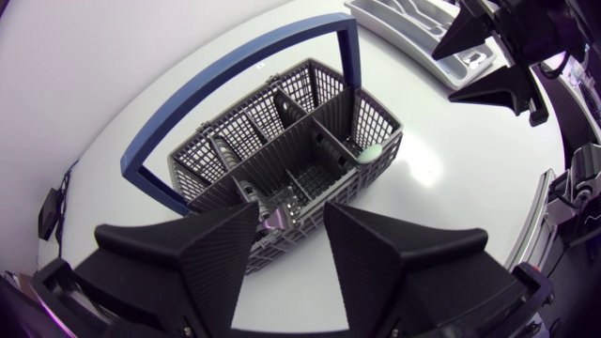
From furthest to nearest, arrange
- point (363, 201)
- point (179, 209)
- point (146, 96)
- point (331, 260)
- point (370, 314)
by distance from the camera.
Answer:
1. point (146, 96)
2. point (363, 201)
3. point (331, 260)
4. point (179, 209)
5. point (370, 314)

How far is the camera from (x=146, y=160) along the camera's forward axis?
388 millimetres

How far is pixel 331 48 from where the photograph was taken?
43.6 centimetres

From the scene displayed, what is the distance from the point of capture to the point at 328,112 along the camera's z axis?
0.757 feet

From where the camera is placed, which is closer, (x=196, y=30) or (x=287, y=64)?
(x=287, y=64)

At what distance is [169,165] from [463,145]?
43.8cm

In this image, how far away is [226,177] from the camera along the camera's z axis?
0.206 meters

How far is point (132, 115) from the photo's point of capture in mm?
484

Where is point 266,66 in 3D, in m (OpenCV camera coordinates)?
(-0.056, -0.194, 0.444)

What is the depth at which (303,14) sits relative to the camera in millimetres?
542

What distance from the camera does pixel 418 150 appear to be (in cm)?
29.0

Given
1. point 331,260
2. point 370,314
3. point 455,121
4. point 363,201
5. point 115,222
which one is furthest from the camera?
point 115,222

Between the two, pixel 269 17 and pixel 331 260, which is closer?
pixel 331 260

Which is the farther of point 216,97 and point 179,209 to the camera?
point 216,97

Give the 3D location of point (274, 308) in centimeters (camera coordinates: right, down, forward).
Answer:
(-2.2, 20.5, 22.6)

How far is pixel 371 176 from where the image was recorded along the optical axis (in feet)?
0.758

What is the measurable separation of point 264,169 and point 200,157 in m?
0.085

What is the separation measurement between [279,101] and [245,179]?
107 mm

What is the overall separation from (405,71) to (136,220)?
0.617 meters

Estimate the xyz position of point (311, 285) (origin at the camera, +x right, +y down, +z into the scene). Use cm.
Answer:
(2.5, 17.0, 23.4)

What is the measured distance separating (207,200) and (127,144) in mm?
410

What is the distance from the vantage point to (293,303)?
22.6 cm

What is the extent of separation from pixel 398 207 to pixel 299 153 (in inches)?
6.14
